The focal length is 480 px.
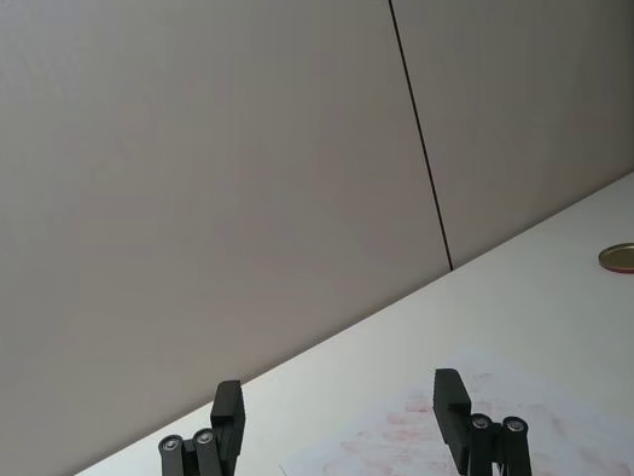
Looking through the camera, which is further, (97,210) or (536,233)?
(536,233)

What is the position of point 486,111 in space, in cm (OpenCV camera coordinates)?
(21.6, -16.2, 60.6)

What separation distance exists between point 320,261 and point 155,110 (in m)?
0.228

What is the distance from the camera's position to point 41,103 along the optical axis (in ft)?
1.247

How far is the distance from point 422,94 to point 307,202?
19.3cm

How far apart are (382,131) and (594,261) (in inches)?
11.08

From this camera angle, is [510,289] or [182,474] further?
[510,289]

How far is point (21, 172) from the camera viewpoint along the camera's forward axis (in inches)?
14.99

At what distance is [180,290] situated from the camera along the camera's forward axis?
456mm

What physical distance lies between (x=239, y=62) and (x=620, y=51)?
23.91 inches

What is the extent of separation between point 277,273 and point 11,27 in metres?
0.314

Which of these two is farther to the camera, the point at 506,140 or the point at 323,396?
the point at 506,140

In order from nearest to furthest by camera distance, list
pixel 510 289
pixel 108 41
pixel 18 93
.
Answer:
1. pixel 18 93
2. pixel 108 41
3. pixel 510 289

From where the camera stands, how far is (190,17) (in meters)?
0.424

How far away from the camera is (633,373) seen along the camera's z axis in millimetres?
362

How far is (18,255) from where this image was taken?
38.8 centimetres

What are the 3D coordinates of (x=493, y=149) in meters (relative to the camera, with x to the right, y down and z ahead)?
(0.231, -0.116, 0.621)

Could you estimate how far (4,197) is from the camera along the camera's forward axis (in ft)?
1.239

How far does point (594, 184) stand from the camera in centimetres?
73.2

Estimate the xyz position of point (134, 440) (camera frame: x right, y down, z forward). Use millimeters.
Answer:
(-175, 194, 454)

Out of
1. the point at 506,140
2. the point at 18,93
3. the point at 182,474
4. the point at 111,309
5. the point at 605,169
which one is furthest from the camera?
the point at 605,169

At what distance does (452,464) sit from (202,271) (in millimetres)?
275

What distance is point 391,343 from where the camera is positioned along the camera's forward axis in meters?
0.491
